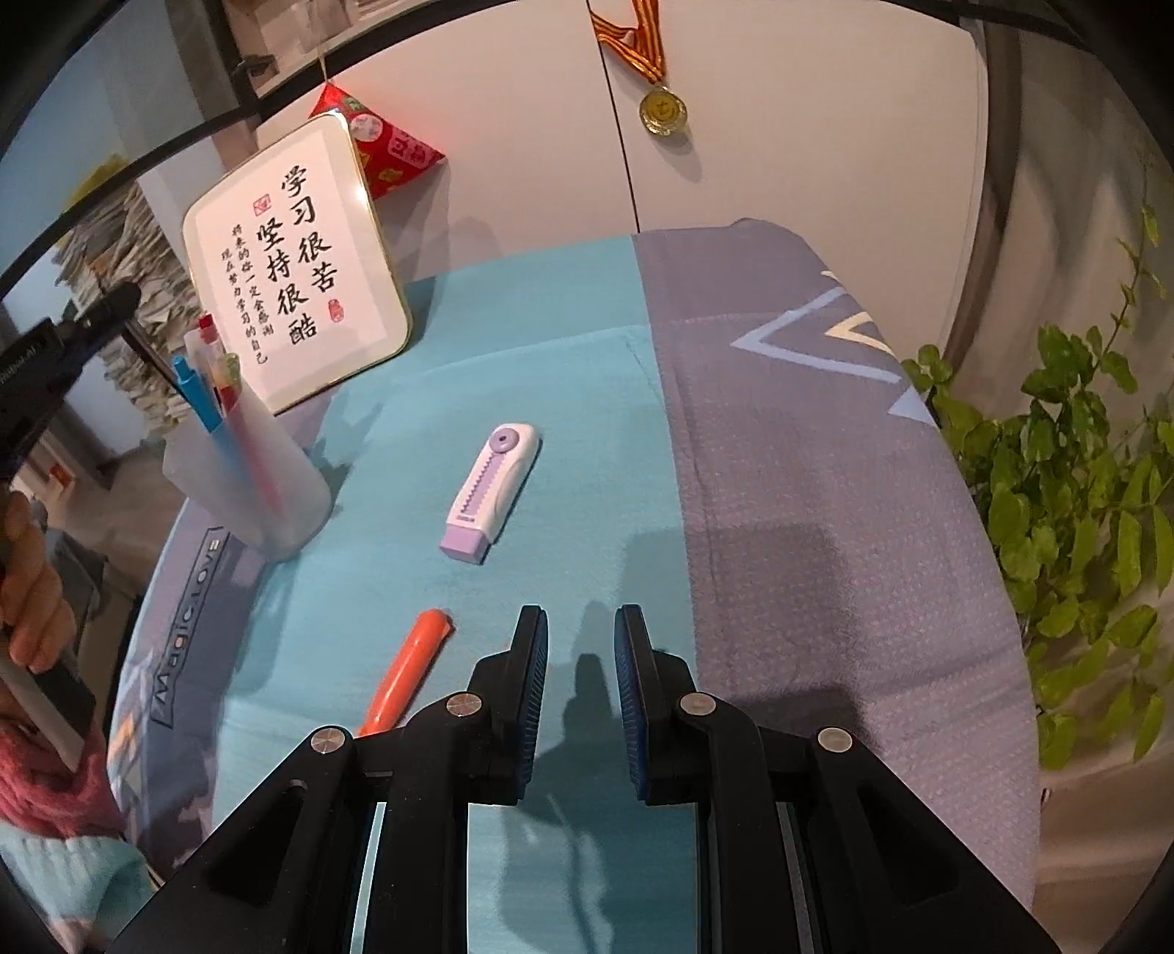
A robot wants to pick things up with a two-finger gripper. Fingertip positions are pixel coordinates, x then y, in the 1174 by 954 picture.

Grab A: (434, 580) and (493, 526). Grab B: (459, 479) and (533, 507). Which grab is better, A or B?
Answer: B

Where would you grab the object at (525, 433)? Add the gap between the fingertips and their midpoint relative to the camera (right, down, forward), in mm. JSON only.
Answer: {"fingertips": [[456, 486], [534, 499]], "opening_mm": 45, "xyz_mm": [-43, -4, 217]}

